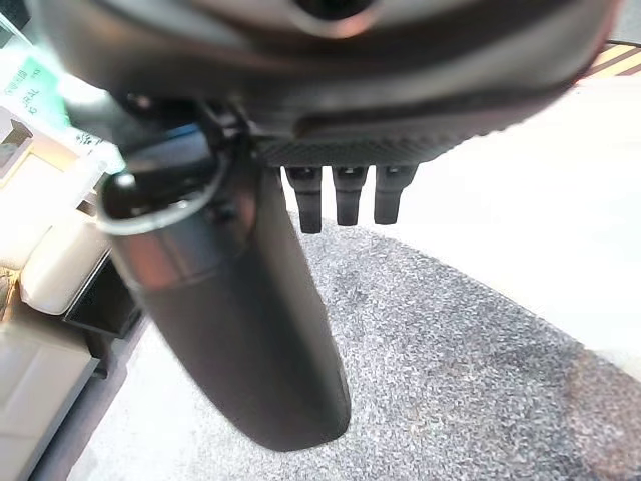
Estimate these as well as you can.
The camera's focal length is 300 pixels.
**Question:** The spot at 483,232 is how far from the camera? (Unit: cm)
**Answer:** 40.0

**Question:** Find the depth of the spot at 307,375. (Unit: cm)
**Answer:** 8.1

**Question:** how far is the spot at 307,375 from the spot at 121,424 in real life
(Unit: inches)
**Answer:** 30.8

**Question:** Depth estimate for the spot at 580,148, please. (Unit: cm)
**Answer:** 38.3

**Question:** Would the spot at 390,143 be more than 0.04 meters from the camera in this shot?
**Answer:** Yes.

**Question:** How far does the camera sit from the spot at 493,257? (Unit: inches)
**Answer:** 14.8

